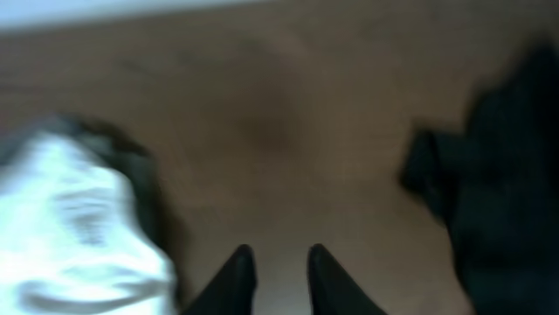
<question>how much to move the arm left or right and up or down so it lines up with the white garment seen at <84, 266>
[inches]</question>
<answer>7.0 inches to the left, 5.0 inches down</answer>
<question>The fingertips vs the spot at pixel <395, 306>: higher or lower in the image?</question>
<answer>Higher</answer>
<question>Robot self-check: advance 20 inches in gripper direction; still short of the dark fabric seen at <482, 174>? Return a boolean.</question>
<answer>False</answer>
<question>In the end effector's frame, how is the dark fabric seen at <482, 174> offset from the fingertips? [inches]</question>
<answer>11.4 inches to the right, 5.0 inches down, 11.1 inches forward</answer>
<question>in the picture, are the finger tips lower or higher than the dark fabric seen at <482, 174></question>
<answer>Lower</answer>
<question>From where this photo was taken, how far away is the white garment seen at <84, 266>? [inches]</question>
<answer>10.0 inches</answer>
